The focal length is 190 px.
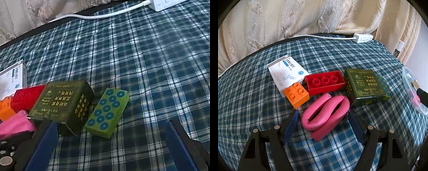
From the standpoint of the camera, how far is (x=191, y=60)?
238 mm

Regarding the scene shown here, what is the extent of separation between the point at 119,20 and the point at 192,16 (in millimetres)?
154

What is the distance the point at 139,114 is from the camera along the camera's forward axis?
212 mm

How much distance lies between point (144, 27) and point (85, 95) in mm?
187

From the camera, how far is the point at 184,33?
0.934 feet

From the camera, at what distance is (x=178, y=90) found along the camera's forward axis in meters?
0.215

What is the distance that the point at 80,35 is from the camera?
1.291 ft

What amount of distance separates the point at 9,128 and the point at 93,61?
0.170m

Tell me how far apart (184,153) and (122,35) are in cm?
29.0

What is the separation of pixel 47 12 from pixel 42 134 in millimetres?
454

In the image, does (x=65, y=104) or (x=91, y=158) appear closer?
(x=91, y=158)

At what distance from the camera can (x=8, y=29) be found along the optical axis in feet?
1.708

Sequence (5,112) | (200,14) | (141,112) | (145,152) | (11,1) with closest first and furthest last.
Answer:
(145,152) → (141,112) → (5,112) → (200,14) → (11,1)

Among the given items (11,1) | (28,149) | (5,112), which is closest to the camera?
(28,149)

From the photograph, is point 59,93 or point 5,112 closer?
point 59,93

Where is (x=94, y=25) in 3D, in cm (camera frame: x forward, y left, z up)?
(41.2, 2.5, 13.5)

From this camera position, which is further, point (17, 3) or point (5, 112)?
point (17, 3)

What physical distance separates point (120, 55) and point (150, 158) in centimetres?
17.6

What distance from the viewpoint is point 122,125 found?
21.0 centimetres

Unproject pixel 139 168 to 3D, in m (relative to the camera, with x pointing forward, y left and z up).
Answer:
(0.168, -0.033, -0.080)

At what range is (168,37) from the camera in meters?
0.292

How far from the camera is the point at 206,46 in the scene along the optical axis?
9.71 inches

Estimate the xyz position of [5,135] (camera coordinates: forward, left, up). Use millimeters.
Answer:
(232, 139, -72)
